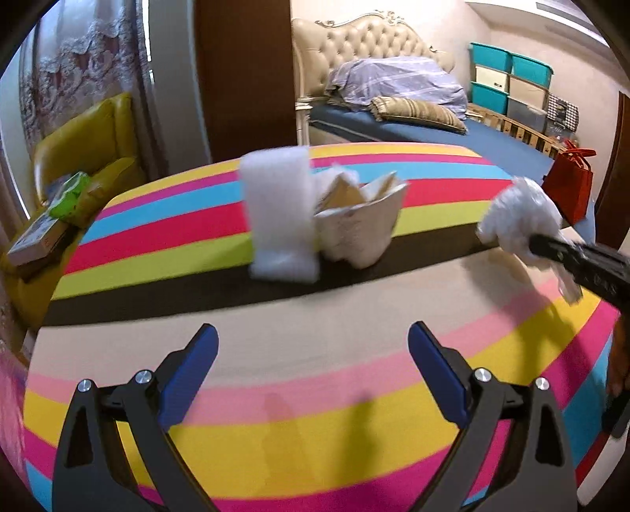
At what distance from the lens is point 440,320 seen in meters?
0.153

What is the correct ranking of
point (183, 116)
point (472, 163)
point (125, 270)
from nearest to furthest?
1. point (125, 270)
2. point (472, 163)
3. point (183, 116)

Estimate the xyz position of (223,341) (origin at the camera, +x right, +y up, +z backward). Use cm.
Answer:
(-6.1, -5.6, -14.8)

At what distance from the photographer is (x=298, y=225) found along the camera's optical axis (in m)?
0.175

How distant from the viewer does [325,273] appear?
19.1 centimetres

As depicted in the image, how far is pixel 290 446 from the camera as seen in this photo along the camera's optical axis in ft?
0.330

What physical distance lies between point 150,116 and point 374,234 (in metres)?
1.683

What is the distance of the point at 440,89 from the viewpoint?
1.351 meters

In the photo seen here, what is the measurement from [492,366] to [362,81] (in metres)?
1.686

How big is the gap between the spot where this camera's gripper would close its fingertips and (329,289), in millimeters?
50

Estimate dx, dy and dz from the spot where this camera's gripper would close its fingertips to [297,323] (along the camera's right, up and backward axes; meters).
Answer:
(-0.011, -0.009, -0.028)

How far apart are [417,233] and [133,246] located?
0.316 m

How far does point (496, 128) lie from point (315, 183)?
3.435 m

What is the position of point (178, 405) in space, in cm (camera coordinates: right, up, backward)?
(-5.0, -5.3, -6.6)

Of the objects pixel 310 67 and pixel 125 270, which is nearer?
pixel 125 270

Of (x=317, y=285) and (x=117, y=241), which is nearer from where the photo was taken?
(x=317, y=285)

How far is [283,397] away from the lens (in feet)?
0.399

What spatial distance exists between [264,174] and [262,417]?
0.155 meters

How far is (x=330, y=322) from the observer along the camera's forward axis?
0.159 metres

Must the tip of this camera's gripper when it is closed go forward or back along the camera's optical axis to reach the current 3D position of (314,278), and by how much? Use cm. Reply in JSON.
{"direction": "forward", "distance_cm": 4.9}

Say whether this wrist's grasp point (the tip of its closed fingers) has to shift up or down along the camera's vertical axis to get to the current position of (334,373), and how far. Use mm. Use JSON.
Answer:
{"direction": "down", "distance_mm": 33}

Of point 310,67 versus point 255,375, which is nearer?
point 255,375

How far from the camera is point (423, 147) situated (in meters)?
0.423

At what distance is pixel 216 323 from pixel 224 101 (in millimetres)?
612

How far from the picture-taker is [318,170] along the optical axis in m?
0.332

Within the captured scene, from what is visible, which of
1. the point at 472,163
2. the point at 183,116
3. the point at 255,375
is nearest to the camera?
the point at 255,375

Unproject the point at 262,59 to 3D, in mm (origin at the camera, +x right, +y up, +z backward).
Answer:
(-141, 538, -480)
